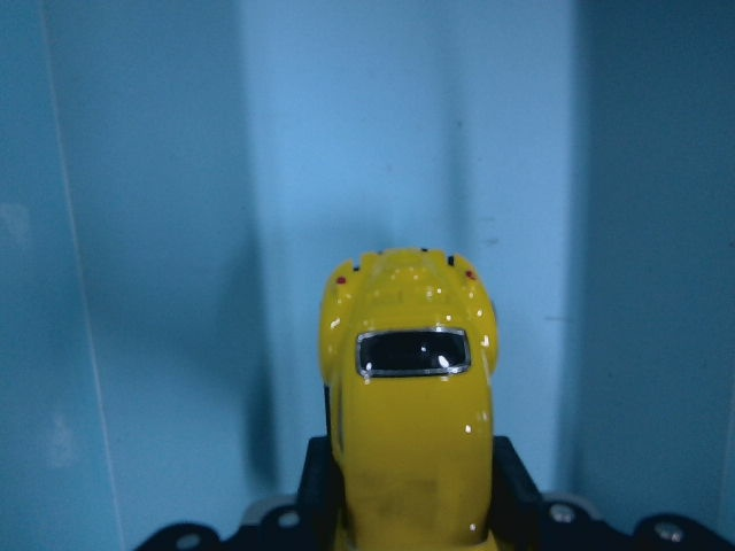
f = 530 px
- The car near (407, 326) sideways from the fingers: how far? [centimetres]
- 0.3 cm to the left.
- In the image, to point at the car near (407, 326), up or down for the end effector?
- Up.
